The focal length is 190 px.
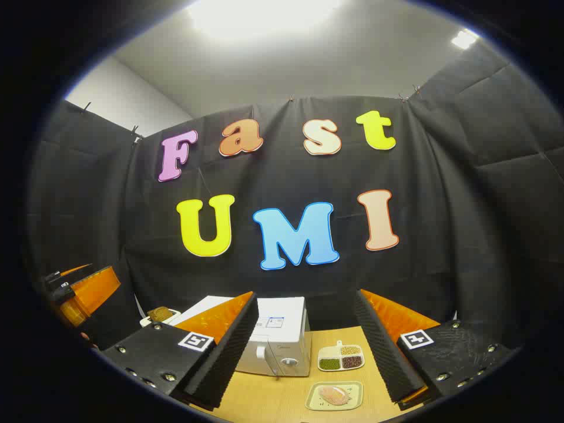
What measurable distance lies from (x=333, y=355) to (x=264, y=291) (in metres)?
0.421

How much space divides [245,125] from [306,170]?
434 millimetres

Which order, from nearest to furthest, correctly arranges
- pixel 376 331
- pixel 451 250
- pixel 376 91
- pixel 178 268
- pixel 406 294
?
pixel 376 331
pixel 451 250
pixel 406 294
pixel 178 268
pixel 376 91

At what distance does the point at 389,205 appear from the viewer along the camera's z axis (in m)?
0.722

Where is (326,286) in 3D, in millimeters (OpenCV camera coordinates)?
(180, 358, 709)

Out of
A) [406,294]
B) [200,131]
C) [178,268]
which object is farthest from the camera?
[200,131]

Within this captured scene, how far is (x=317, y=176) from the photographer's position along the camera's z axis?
0.783 m

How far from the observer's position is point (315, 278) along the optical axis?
28.44 inches

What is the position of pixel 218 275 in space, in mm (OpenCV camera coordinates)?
(-298, 324, 778)

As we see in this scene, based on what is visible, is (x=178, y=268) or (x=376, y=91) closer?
(x=178, y=268)

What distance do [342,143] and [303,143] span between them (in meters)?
0.183

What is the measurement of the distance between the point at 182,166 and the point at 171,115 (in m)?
1.783

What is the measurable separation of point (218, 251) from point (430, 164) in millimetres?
1102

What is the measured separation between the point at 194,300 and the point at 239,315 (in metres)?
0.897

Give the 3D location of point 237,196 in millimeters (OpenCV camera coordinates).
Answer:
(-200, -75, 814)

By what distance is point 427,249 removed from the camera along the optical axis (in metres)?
0.629

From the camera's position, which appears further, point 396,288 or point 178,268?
point 178,268

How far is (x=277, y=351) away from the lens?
1.139ft

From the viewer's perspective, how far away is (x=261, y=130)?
852 millimetres

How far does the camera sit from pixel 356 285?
69.1 centimetres

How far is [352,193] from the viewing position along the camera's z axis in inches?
29.71

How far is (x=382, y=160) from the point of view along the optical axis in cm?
76.1
